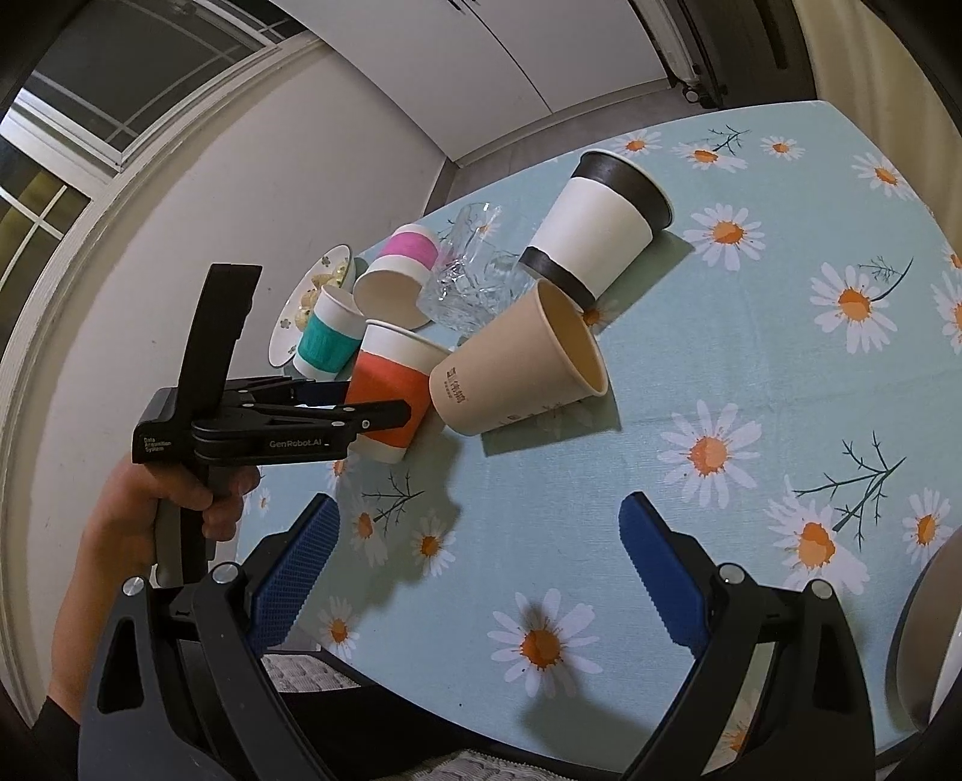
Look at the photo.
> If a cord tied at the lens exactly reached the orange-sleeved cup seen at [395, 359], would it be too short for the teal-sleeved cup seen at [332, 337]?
yes
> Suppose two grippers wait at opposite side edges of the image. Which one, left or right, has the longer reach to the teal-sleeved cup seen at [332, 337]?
right
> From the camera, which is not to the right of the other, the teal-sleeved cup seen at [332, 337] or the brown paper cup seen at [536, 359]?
the teal-sleeved cup
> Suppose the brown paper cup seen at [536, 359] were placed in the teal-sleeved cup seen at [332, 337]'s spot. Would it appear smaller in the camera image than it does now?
yes
